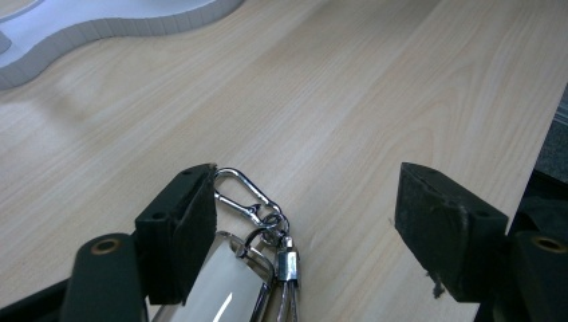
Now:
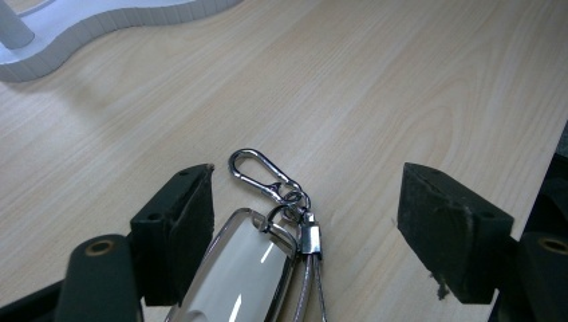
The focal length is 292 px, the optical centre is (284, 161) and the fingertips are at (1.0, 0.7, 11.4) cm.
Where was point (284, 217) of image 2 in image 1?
[263, 240]
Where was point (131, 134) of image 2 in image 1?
[109, 150]
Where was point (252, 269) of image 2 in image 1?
[228, 295]
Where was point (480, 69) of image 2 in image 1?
[461, 90]
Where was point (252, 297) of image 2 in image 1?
out of view
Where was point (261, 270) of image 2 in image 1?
[237, 296]
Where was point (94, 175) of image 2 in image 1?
[68, 192]
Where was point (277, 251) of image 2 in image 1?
[254, 277]
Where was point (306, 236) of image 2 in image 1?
[282, 263]
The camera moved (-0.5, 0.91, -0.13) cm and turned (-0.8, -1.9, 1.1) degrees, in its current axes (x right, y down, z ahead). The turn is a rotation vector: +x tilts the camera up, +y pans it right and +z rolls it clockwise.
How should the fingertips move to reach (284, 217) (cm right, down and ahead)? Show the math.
Match in image 1: (263, 240)
Lens distortion: small
Corrected for the turn = (263, 240) rotated by (0.8, 1.9, -1.1) degrees = (274, 236)
Disparity in y = 236 - 217 = 19 px
Pixels from centre = 236 - 161 = 75 px
Depth = (focal length · move down - pixels from centre · move ahead) / disparity = (292 · 0.91 - 75 · (-0.13)) / 19 = (265.72 - (-9.75)) / 19 = 275.47 / 19 = 14.5 cm
Right of the camera = (x - centre x) · depth / focal length = (284 - 284) · 14.5 / 292 = 0.0 cm
Down from the camera = (y - centre y) · depth / focal length = (217 - 161) · 14.5 / 292 = 2.8 cm
From the fingertips = (right, down, depth) - fingertips = (0.0, 2.8, 14.5) - (1.0, 0.7, 11.4) = (-1.0, 2.1, 3.1) cm
Would the fingertips close on that exact spot? no
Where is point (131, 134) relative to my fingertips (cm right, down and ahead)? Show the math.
Match in image 1: (109, 150)
Lens distortion: small
Corrected for the turn = (109, 150) rotated by (0.8, 1.9, -1.1) degrees = (122, 149)
Disparity in y = 149 - 134 = 15 px
Pixels from centre = 149 - 161 = -12 px
Depth = (focal length · move down - pixels from centre · move ahead) / disparity = (292 · 0.91 - (-12) · (-0.13)) / 15 = (265.72 - 1.56) / 15 = 264.16 / 15 = 17.6 cm
Right of the camera = (x - centre x) · depth / focal length = (131 - 284) · 17.6 / 292 = -9.2 cm
Down from the camera = (y - centre y) · depth / focal length = (134 - 161) · 17.6 / 292 = -1.6 cm
From the fingertips = (right, down, depth) - fingertips = (-9.2, -1.6, 17.6) - (1.0, 0.7, 11.4) = (-10.2, -2.3, 6.2) cm
Would the fingertips close on that exact spot? no
